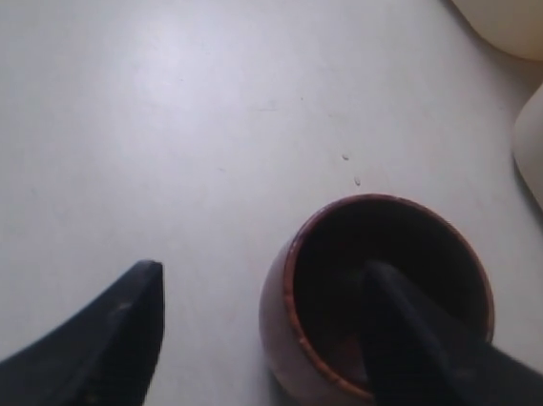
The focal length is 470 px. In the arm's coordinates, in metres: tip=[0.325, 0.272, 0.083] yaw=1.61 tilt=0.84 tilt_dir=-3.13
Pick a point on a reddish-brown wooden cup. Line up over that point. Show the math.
Reddish-brown wooden cup: at (308, 313)
Going straight down, the gripper lands at: (257, 329)
Error right in the image ≈ 0.022 m
Error up in the image ≈ 0.011 m
Image right, in the arm's axes = (cos(yaw), sin(yaw)) = (cos(1.61), sin(1.61)) = (-0.039, 0.999)
Image up, in the arm's axes = (-sin(yaw), cos(yaw)) = (-0.999, -0.039)
Move = error right · image right + error up · image up = 0.022 · (-0.039, 0.999) + 0.011 · (-0.999, -0.039) = (-0.012, 0.022) m
Target = tip + move = (0.325, 0.272) + (-0.012, 0.022) = (0.313, 0.294) m
Distance to move = √((-0.012)² + 0.022²) = 0.025 m
Already lined up (within 0.02 m)? 0.025 ≥ 0.02, so no
